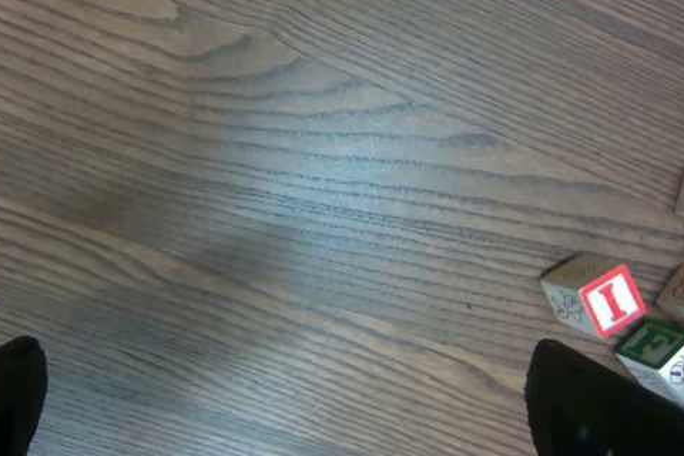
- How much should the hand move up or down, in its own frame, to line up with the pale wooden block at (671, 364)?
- 4.4 in down
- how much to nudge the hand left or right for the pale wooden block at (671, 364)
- 8.2 in to the right
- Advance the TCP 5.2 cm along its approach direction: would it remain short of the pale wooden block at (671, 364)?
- Yes
